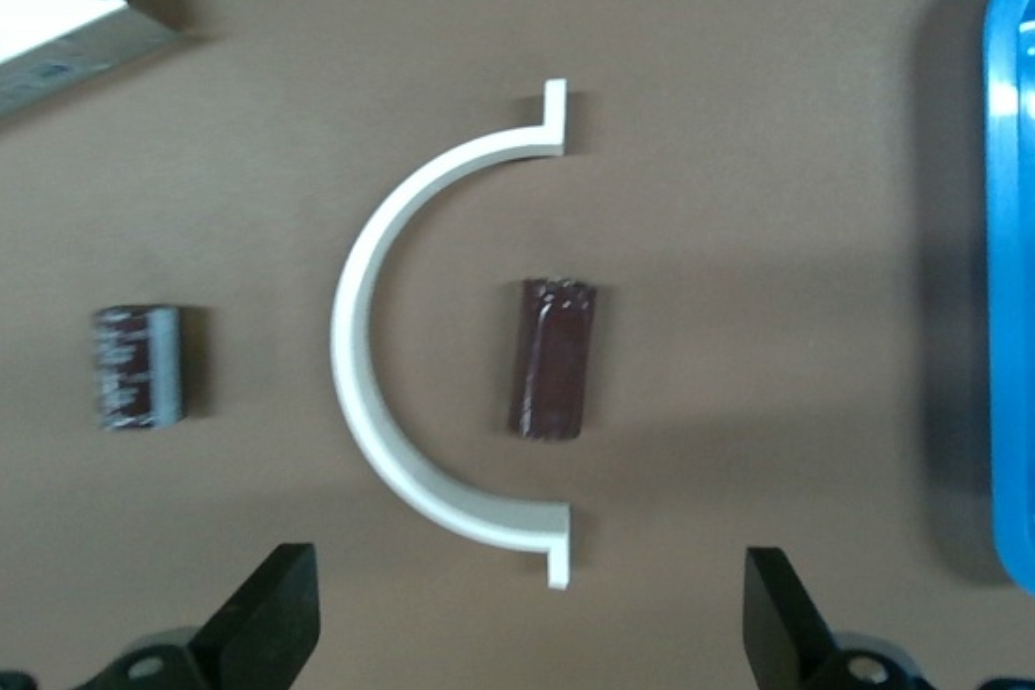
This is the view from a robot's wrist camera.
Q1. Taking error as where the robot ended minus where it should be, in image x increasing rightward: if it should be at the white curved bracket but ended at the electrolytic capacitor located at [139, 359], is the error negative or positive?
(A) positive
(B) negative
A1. (B) negative

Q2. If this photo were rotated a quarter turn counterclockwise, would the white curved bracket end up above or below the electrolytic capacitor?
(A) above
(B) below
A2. (A) above

